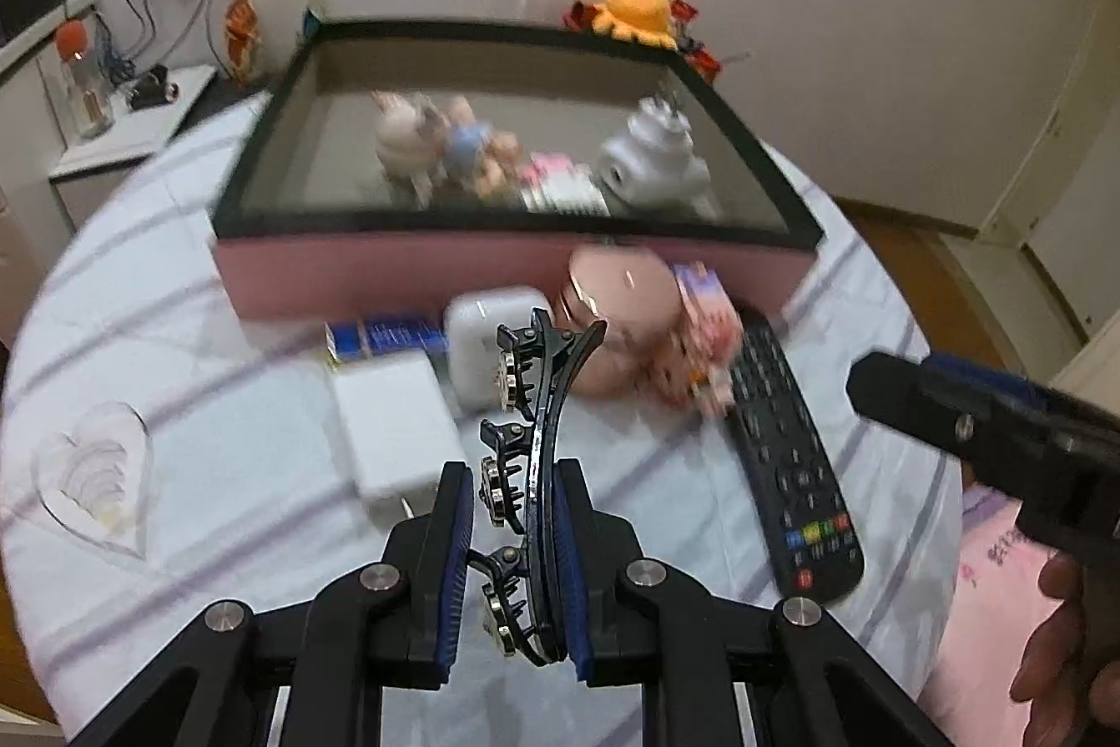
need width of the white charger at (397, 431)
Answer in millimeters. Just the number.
39

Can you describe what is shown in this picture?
A black gripper holds a dark hair clip above a table with a white cloth, where various small items sit in front of a large open box with figurines inside.

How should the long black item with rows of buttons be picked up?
By its sides, avoiding the buttons.

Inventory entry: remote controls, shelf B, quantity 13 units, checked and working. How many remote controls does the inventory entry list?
The entry lists 13 units.

